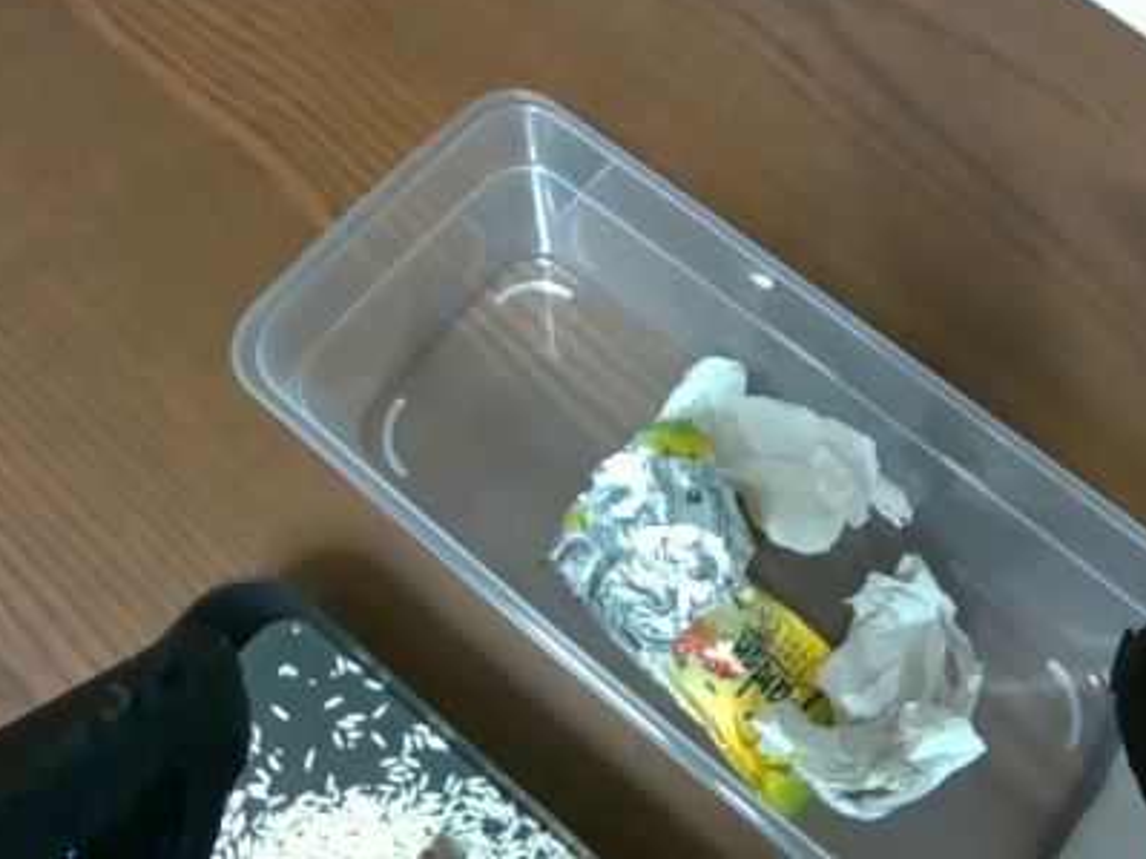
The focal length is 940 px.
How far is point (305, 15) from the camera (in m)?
0.434
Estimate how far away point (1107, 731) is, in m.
0.345
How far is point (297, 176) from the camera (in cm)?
40.2
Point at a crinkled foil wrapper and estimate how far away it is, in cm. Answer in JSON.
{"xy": [653, 555], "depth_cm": 31.6}
